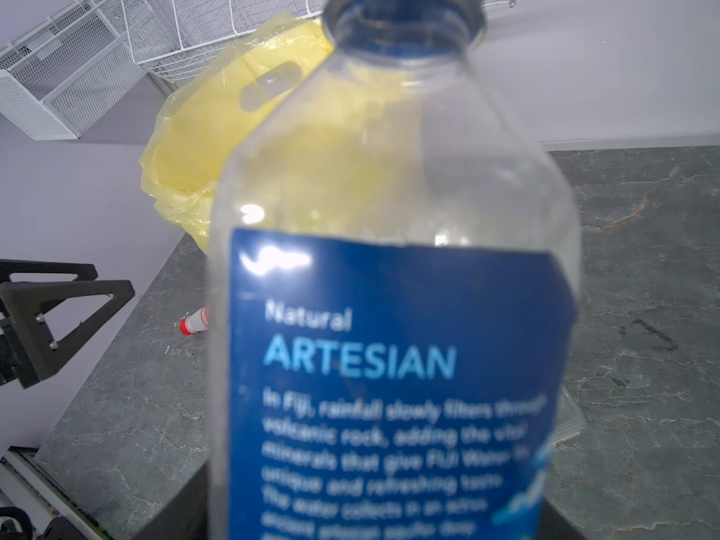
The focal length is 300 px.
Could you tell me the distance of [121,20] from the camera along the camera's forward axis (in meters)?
0.555

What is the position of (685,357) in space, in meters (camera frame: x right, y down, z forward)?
(0.344, 0.087, 0.326)

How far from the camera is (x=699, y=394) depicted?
30.9 centimetres

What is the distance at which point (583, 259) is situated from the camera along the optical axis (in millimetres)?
410

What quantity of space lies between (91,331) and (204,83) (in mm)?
267

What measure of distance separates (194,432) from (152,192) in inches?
14.95

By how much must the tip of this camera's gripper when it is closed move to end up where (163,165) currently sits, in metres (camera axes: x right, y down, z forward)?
(-0.187, -0.141, 0.190)

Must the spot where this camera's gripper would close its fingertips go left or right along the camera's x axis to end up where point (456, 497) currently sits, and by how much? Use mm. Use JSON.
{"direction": "right", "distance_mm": 16}

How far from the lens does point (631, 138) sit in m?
0.478

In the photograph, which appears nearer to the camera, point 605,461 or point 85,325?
point 85,325

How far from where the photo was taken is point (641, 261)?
1.265ft

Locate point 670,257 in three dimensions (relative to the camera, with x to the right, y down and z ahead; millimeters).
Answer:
(384, -15, 378)

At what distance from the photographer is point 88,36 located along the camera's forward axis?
0.553 m

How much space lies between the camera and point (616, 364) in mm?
342

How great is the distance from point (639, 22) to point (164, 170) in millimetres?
598

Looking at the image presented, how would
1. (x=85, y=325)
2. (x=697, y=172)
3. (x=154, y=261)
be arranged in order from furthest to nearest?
1. (x=154, y=261)
2. (x=697, y=172)
3. (x=85, y=325)

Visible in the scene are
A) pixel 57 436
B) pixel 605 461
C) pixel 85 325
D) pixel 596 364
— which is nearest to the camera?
pixel 85 325

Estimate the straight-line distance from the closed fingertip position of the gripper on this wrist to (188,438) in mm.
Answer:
489

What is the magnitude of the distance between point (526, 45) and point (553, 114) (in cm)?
12.2

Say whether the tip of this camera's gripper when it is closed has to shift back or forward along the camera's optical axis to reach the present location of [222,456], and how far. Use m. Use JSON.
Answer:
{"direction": "back", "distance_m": 0.044}

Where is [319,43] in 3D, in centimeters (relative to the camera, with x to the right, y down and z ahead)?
(-4.7, -24.8, 34.5)

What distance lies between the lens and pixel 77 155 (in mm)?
600

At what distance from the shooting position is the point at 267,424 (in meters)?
0.047

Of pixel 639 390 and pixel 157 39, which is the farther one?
pixel 157 39

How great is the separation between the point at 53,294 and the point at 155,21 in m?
0.580

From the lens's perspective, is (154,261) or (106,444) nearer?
(106,444)

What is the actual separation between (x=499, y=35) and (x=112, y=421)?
2.815ft
